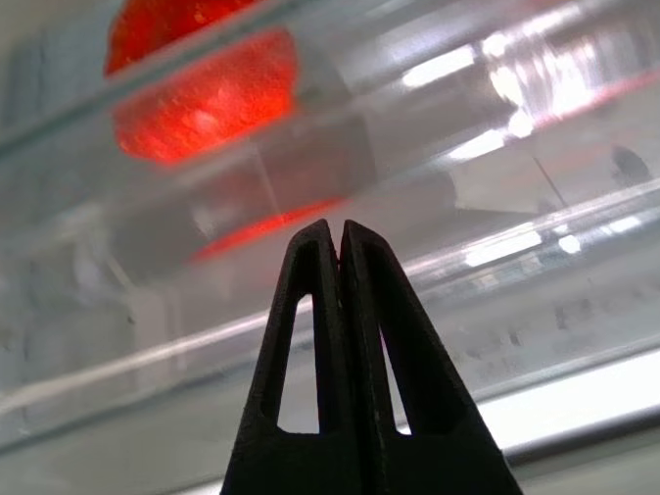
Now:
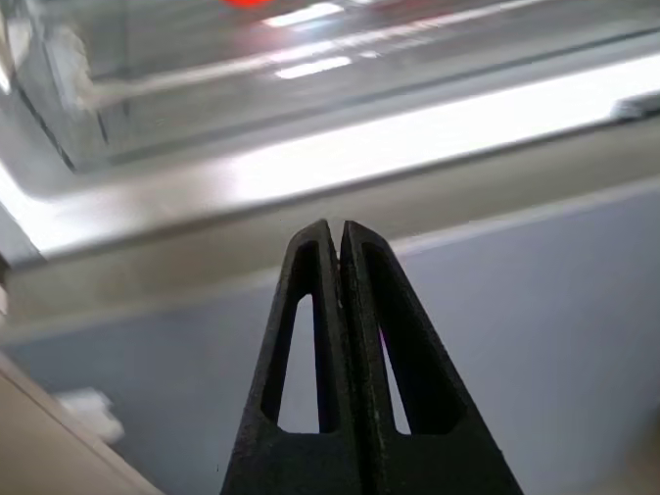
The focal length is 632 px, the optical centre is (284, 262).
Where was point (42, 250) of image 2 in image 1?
out of view
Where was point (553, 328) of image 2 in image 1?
out of view
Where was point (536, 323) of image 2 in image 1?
out of view
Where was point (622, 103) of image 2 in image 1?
out of view
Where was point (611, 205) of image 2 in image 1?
out of view
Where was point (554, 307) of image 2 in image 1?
out of view
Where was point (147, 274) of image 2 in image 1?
out of view
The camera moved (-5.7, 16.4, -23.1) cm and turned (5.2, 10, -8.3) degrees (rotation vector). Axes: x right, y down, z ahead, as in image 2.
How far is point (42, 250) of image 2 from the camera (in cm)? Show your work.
Same point in image 1: out of view, so can't triangulate
Depth: about 45.2 cm
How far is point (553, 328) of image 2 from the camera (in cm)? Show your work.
Same point in image 1: out of view, so can't triangulate
Depth: about 52.9 cm
